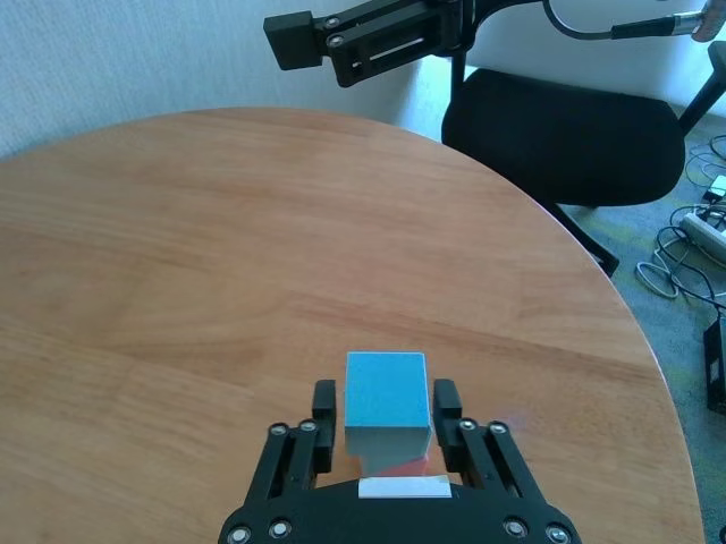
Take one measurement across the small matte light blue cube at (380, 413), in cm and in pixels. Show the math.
Physical span ≈ 2.9 cm
Edges: (345, 413), (428, 413)
Apparent span = 428 - 345 = 83 px
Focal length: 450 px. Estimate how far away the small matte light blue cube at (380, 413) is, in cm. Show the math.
Depth = focal length * physical span / apparent span = 450 * 2.9 / 83 = 15.7 cm
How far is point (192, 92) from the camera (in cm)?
58.4
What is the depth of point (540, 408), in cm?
25.1
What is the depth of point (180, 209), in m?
0.37
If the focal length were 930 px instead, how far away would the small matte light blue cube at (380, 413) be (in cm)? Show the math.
Depth = focal length * physical span / apparent span = 930 * 2.9 / 83 = 32.5 cm
